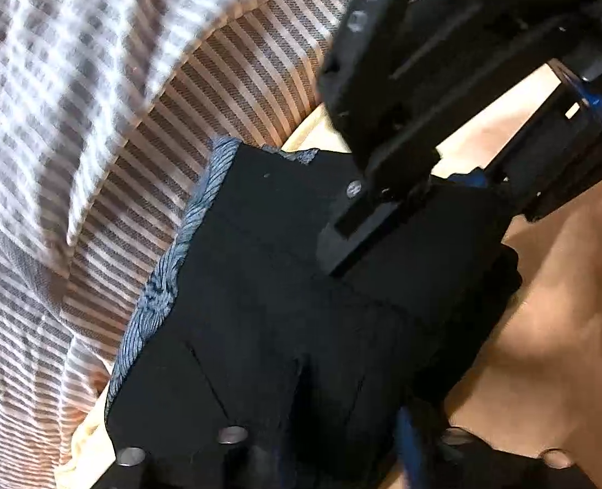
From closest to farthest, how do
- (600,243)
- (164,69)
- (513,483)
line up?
(513,483) → (600,243) → (164,69)

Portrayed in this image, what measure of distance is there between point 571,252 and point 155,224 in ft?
0.976

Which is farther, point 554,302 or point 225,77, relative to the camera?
point 225,77

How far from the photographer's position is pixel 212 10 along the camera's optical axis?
21.6 centimetres

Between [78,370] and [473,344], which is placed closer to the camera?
[473,344]

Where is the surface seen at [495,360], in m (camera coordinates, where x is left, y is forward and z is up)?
(-0.073, 0.107, -0.043)

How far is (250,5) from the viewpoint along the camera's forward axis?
0.228 meters

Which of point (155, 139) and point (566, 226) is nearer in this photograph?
point (566, 226)

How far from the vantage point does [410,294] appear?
10.4cm

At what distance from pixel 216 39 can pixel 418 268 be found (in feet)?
0.787

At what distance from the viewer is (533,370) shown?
3.79 inches

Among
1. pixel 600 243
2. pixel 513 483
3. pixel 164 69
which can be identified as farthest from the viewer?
pixel 164 69

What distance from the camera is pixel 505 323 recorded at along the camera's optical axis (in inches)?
4.40

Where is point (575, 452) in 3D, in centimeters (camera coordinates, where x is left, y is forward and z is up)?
(-9.3, 7.1, -7.0)

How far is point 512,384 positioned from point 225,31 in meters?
0.296

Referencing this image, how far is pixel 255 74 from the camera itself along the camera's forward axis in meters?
0.264

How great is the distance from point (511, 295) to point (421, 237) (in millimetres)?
49

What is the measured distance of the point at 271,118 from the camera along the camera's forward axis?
0.964 ft

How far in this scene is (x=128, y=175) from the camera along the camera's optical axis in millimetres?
252

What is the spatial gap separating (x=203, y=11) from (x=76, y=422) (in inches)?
16.65

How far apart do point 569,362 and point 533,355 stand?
0.015m

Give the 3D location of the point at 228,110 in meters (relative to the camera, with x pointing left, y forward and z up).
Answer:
(0.063, 0.270, 0.114)

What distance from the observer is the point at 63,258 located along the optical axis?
25.1 cm
